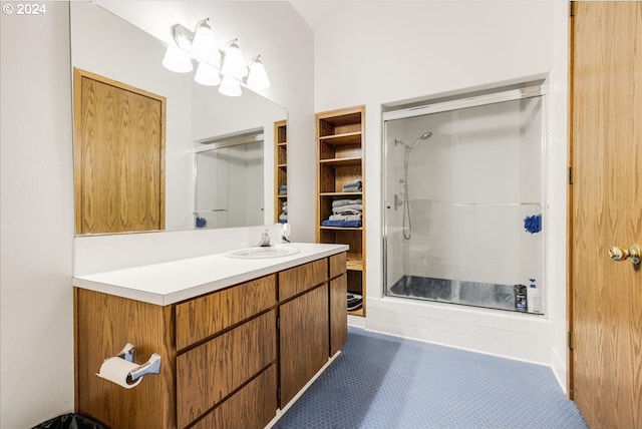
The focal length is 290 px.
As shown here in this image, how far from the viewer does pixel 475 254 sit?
9.04ft

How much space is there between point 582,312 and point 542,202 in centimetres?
90

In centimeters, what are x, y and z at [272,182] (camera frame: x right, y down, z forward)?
(-38, -25, 229)

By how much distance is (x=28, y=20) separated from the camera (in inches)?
41.0

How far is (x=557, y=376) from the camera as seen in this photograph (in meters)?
1.87

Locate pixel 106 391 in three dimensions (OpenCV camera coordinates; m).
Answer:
(-0.80, 0.66, 1.08)

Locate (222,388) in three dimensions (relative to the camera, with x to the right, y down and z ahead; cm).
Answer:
(-37, 66, 110)

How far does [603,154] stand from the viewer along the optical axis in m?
1.29

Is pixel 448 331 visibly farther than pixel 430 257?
No

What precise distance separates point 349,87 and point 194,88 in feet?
5.07

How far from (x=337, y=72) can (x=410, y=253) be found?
1.90m

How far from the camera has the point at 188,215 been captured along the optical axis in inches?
64.1

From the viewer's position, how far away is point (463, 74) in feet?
7.45

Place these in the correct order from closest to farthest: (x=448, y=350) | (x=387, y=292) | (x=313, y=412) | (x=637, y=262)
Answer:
(x=637, y=262) → (x=313, y=412) → (x=448, y=350) → (x=387, y=292)

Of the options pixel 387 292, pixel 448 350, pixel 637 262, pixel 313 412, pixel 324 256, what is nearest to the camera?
pixel 637 262

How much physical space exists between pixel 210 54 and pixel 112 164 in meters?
0.89

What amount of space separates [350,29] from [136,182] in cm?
240

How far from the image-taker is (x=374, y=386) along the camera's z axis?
1779 millimetres

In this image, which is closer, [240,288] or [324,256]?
[240,288]

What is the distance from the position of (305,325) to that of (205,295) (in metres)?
0.76

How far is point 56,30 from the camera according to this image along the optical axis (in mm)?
1117

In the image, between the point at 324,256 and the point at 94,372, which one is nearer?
the point at 94,372

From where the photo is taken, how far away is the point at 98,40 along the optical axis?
1232 mm
